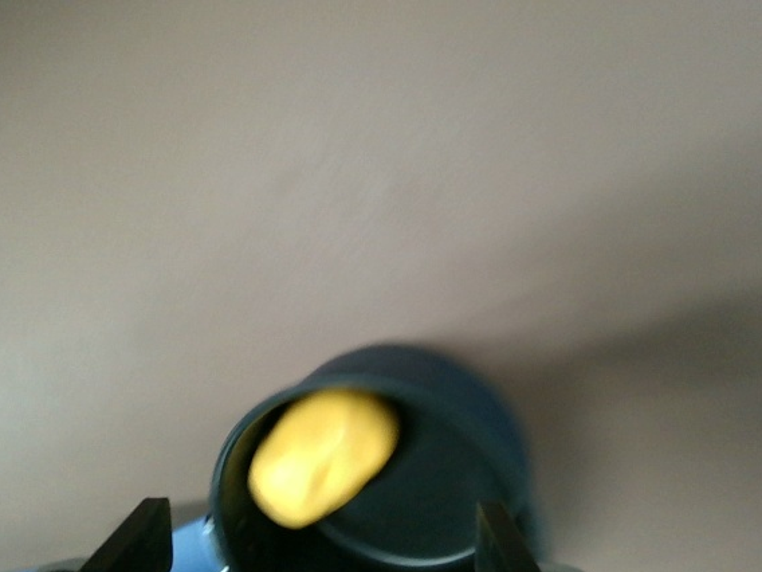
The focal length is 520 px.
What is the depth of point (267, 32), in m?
0.297
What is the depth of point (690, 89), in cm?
24.5
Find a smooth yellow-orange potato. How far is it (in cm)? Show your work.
Pixel: (334, 439)
Edge pixels: (282, 417), (359, 490)
Span in the image = √((359 − 282)² + (490 − 417)²) = 106 px
Real span ≈ 5.8 cm
Distance = focal length × real span ÷ span in the image = 520 × 5.8 ÷ 106 = 28.5 cm
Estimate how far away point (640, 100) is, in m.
0.252
